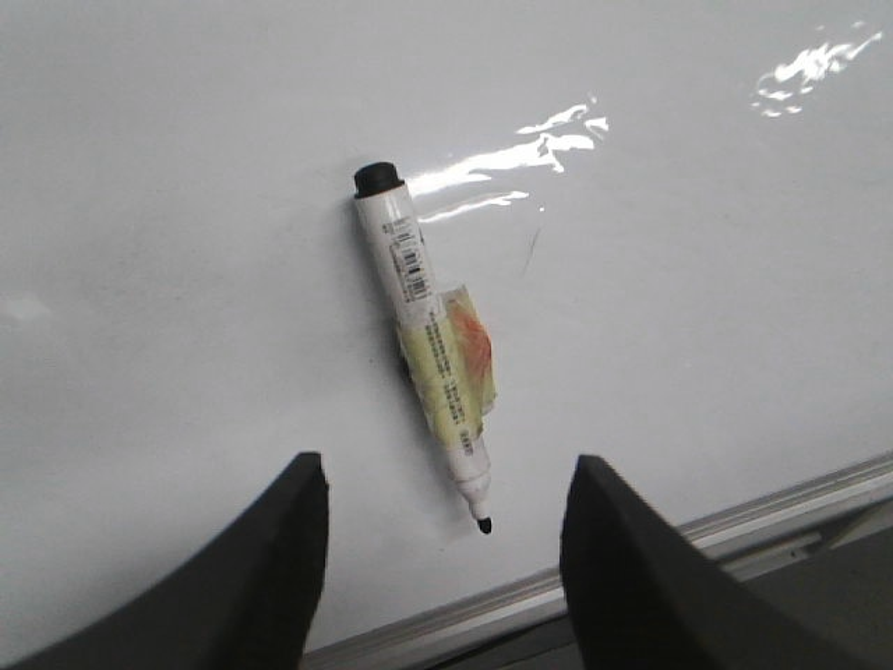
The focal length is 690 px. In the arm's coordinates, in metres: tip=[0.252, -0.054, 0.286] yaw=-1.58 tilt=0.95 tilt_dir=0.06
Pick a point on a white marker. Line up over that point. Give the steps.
White marker: pixel (429, 342)
Where the gripper would land: (474, 650)
Offset right in the picture ≈ -0.010 m
Offset up in the picture ≈ 0.070 m
Picture right, in the arm's axes = (cos(yaw), sin(yaw)) = (cos(-1.58), sin(-1.58)) = (-0.009, -1.000)
Picture up, in the arm's axes = (-sin(yaw), cos(yaw)) = (1.000, -0.009)
Move = offset right × picture right + offset up × picture up = -0.010 × (-0.009, -1.000) + 0.070 × (1.000, -0.009) = (0.070, 0.009) m
New position = tip + move = (0.252, -0.054) + (0.070, 0.009) = (0.322, -0.045) m
Distance to move = √(0.070² + 0.009²) = 0.071 m
Lined up before moving (within 0.02 m)? 0.071 ≥ 0.02, so no
